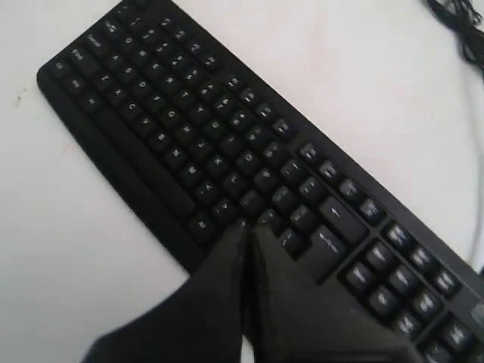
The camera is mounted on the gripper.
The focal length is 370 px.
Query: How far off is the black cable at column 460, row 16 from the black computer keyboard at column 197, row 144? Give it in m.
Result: Approximately 0.251 m
